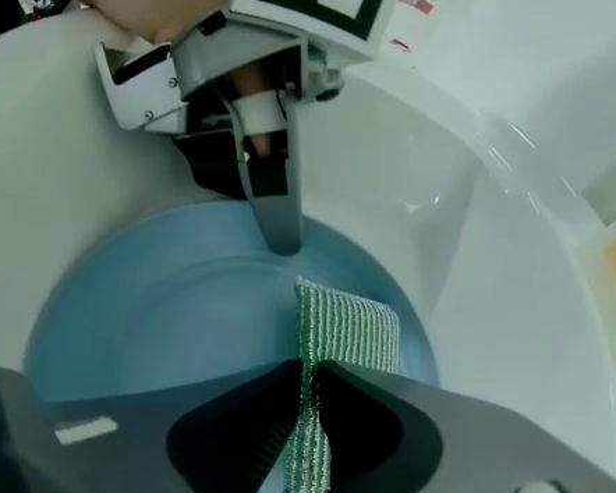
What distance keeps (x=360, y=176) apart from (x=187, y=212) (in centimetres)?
16.0

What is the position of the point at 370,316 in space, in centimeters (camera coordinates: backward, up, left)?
(-13.1, -4.6, -4.1)

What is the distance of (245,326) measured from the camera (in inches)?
5.32

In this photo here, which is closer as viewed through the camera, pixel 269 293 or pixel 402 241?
pixel 269 293

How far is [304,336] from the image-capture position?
0.382 feet

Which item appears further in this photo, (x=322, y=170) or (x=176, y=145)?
(x=322, y=170)

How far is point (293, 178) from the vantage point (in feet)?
0.364

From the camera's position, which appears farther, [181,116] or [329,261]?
[329,261]

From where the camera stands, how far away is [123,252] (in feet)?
0.332

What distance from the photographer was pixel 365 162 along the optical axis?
197mm

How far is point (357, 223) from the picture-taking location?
21.1cm

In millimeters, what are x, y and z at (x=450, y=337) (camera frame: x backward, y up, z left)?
(-140, -73, -116)

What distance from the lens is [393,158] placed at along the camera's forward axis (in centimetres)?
19.1

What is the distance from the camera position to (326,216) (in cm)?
20.3

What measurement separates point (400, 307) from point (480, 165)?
0.166 metres

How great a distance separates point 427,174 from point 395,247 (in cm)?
8.3

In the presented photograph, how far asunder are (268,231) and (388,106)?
15.4cm

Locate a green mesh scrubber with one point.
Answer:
(344, 326)
